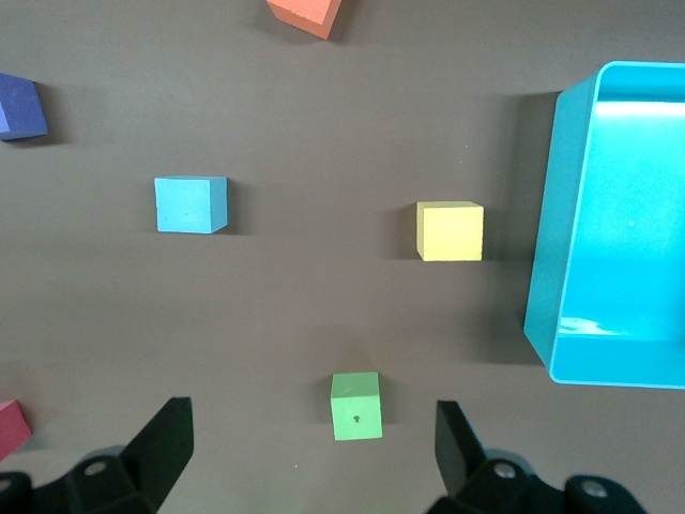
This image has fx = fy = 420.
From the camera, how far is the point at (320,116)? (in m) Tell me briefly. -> From where the picture was taken, the point at (320,116) is about 0.482 metres away.
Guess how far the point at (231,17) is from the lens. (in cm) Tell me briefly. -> From where the picture was taken, the point at (231,17) is about 46.0 centimetres away.
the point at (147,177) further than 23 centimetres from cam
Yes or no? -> yes
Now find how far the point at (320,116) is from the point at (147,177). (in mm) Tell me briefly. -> The point at (147,177) and the point at (320,116) sit about 225 millimetres from each other.
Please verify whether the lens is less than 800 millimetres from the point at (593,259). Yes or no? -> yes
